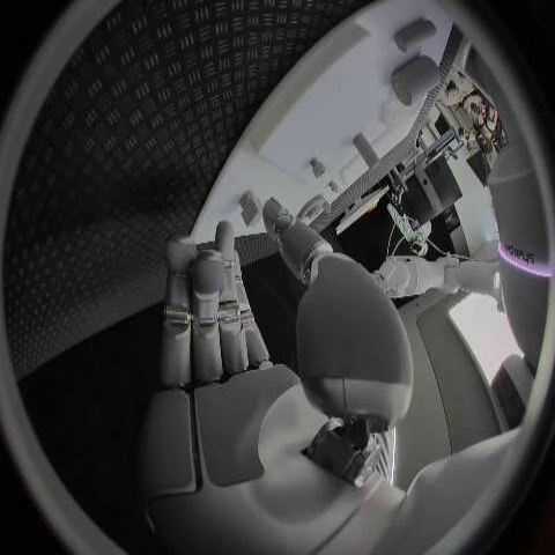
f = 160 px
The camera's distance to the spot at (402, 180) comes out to 90.3 cm.
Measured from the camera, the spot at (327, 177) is 23.9 cm away.
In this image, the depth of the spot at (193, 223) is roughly 14.2 cm.
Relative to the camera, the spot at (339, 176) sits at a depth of 26.9 cm.
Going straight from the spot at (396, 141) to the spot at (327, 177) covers 23.3 cm.
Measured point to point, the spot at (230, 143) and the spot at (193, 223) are 7.5 cm apart.
